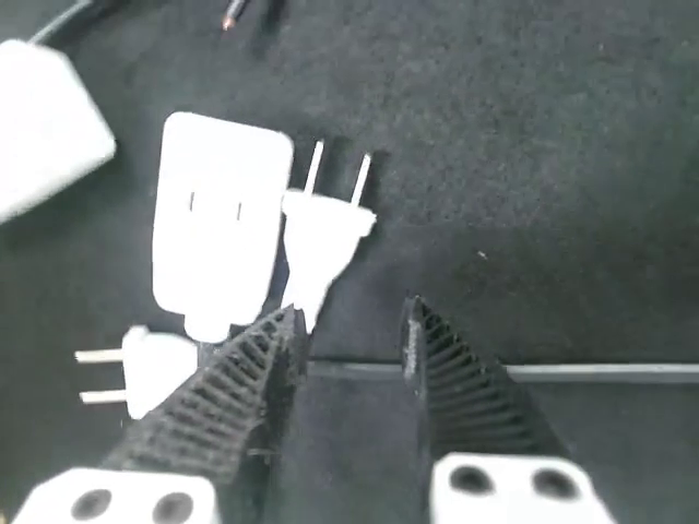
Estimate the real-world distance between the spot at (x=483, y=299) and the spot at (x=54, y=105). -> Somewhere around 12.7 cm.
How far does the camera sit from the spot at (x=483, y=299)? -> Depth: 14.3 cm.
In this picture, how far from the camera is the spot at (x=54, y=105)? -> Approximately 12.9 cm.
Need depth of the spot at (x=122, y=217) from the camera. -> Around 14.8 cm.
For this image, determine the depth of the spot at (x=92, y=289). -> I'd say 15.3 cm.
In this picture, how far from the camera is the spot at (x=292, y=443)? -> Roughly 15.8 cm.
